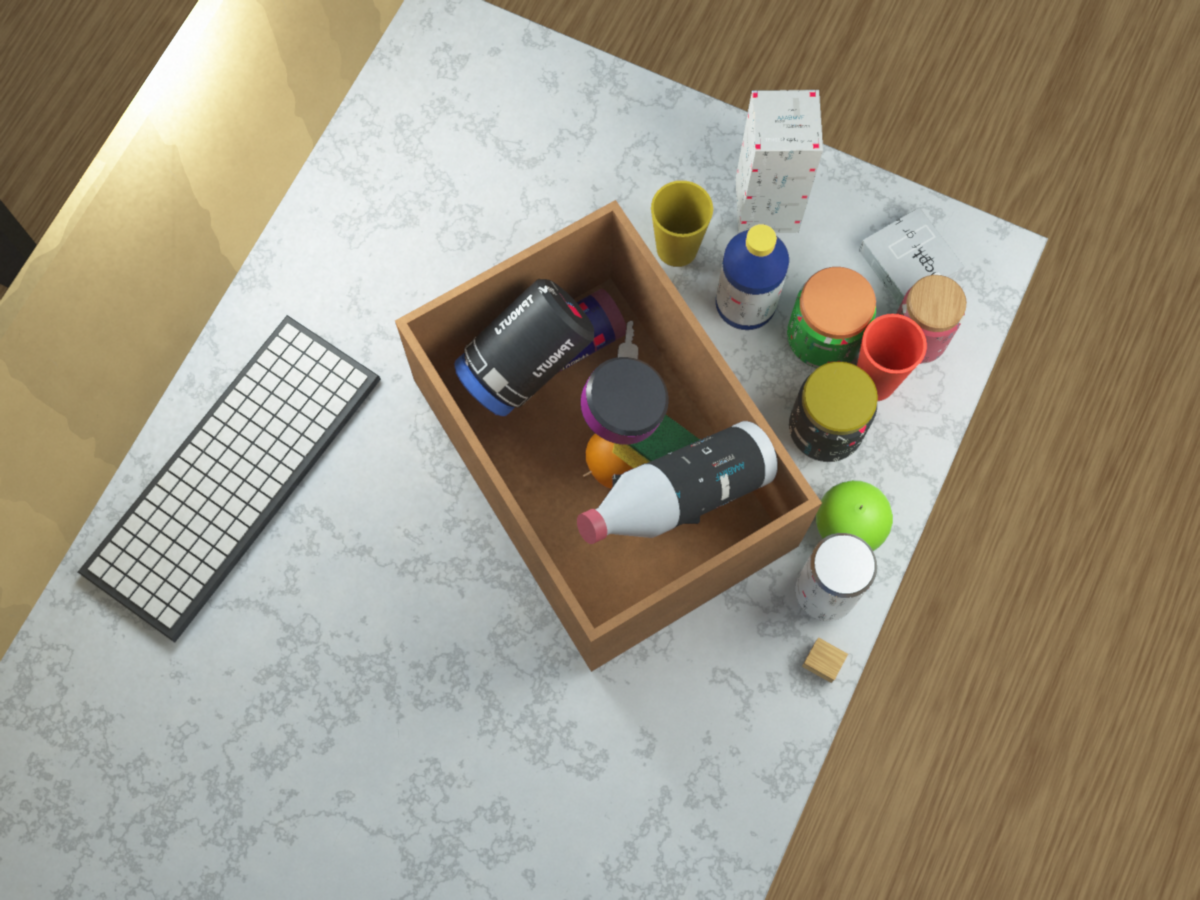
The distance between the lens and the spot at pixel (439, 727) is 5.0 ft.
The keyboard located at (229, 478) appears at a camera distance of 5.2 ft.
The z-distance from the camera to the bottle located at (751, 278) is 5.1 ft.
Seen from the camera, the cup located at (891, 352) lies at a depth of 5.3 ft.
Between the spot at pixel (19, 43) and the key located at (628, 346), the one that lies farther from the camera is the spot at pixel (19, 43).
Between the spot at pixel (173, 814) and the spot at pixel (1030, 379), the one that comes first in depth is the spot at pixel (173, 814).
